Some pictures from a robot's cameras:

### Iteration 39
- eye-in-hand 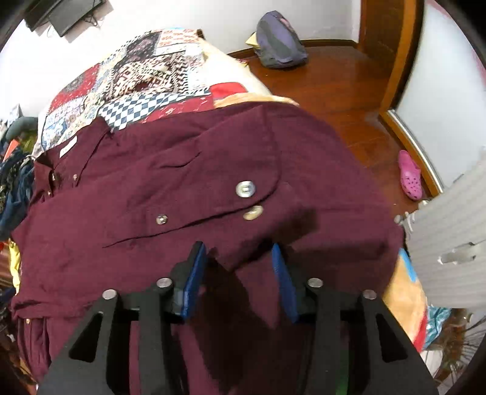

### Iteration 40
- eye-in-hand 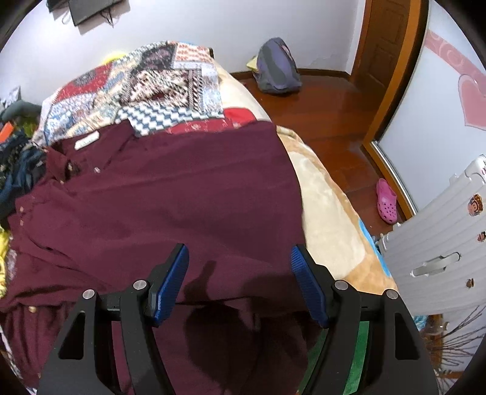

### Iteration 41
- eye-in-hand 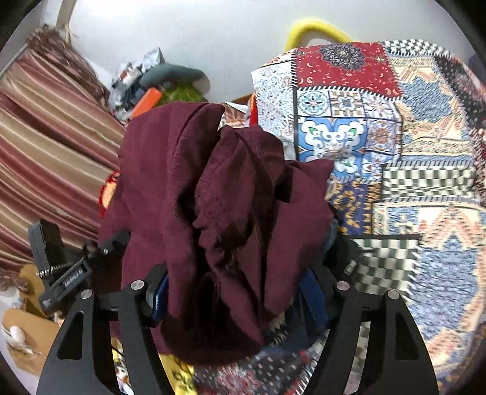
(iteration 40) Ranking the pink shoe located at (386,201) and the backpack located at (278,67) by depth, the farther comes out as the backpack.
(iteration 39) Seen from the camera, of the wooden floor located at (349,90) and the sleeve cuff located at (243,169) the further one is the wooden floor.
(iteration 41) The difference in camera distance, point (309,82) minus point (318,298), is 21.9cm.
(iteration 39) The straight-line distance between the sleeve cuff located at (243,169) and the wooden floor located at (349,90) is 114.5cm.
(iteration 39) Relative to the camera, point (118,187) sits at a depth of 18.5cm.
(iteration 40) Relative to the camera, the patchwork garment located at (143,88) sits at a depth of 39.1cm.
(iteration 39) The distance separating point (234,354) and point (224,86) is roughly 41.2cm.
